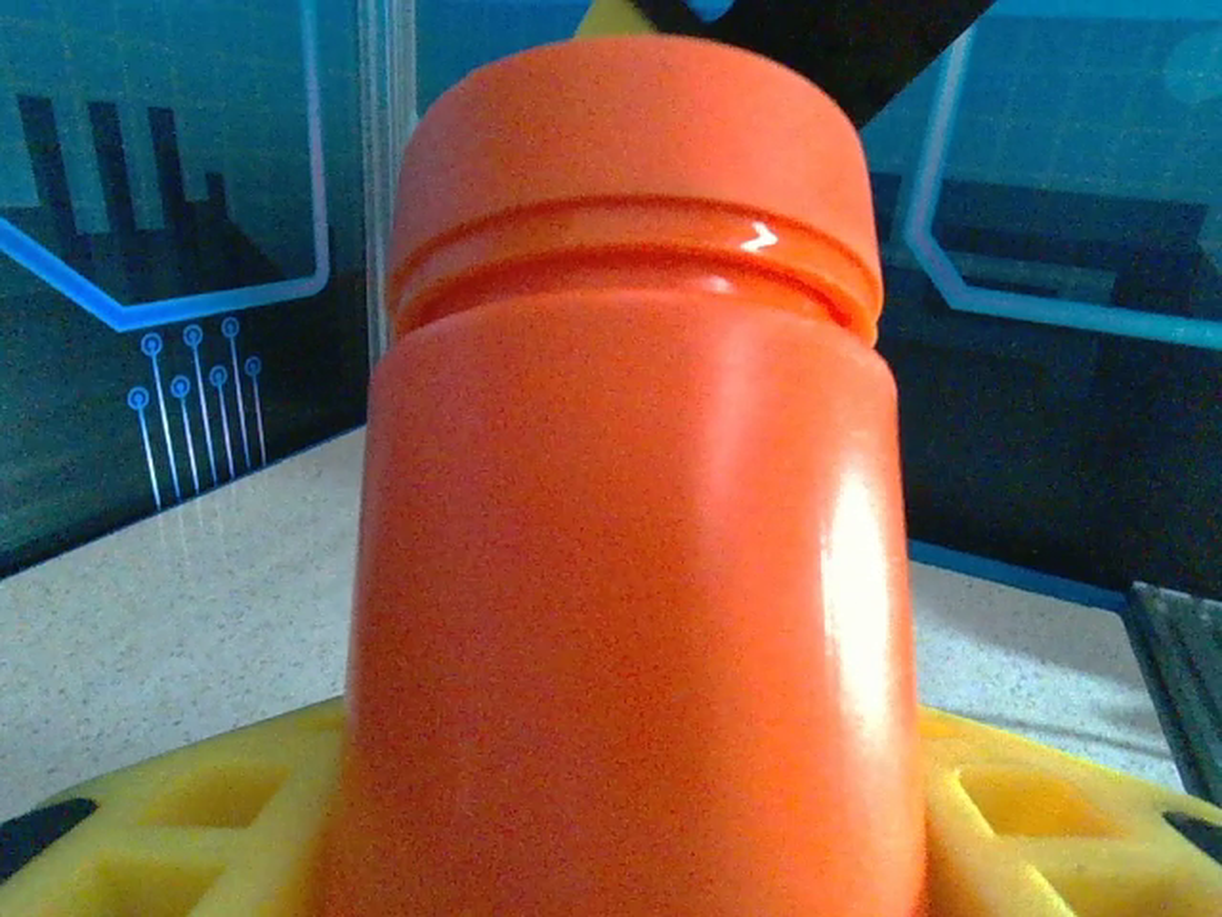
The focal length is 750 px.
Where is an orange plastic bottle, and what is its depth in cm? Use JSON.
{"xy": [634, 692], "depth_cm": 4.8}
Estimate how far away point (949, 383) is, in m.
0.610
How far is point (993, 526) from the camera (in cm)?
63.0
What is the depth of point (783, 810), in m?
0.049
